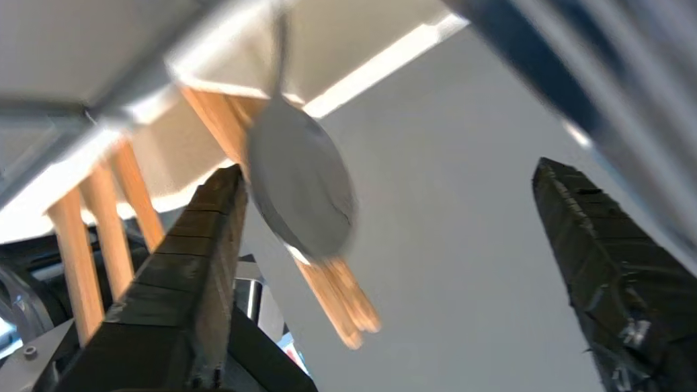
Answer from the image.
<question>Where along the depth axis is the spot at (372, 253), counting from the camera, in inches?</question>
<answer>The depth is 8.6 inches.</answer>
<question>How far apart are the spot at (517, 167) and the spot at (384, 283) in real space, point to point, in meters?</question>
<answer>I'd say 0.083 meters.</answer>
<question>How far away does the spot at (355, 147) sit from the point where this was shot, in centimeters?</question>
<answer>22.4 centimeters from the camera.</answer>
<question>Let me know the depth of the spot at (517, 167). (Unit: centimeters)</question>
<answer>The camera is 19.6 centimeters from the spot at (517, 167).</answer>
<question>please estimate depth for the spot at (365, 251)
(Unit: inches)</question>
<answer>Approximately 8.6 inches.</answer>
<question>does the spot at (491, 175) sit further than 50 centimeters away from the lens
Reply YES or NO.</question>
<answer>NO</answer>
